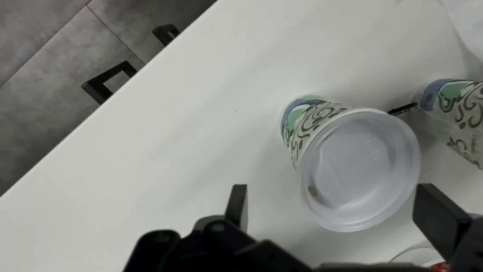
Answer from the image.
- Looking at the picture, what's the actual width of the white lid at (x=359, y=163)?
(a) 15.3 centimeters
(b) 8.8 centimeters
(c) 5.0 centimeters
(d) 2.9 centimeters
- b
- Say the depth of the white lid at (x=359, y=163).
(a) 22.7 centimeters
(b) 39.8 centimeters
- a
